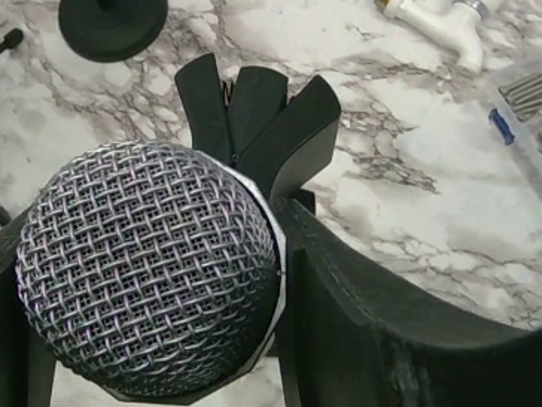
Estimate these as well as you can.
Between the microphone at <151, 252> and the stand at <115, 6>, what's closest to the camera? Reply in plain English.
It looks like the microphone is nearer.
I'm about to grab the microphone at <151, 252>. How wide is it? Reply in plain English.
I'd put it at 1.8 inches.
